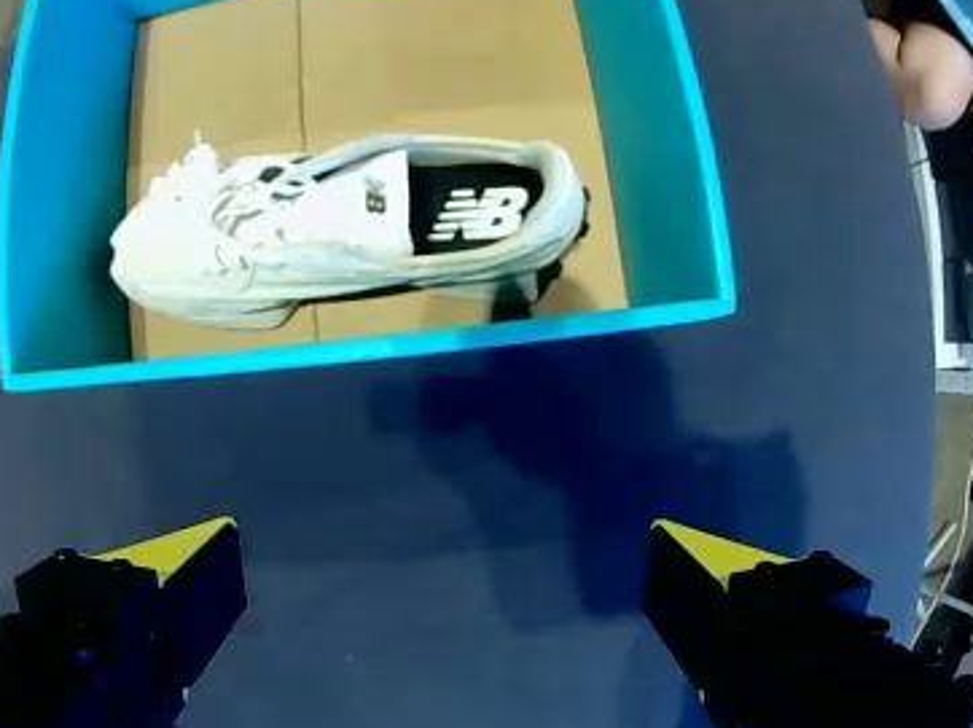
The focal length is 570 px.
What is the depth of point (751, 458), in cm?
37.2
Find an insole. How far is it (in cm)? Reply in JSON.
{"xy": [466, 208], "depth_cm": 32.7}
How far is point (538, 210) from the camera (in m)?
0.260
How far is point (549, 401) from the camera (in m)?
0.373
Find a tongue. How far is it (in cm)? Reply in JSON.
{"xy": [358, 208], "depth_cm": 26.9}
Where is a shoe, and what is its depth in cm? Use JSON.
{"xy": [232, 243], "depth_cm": 28.5}
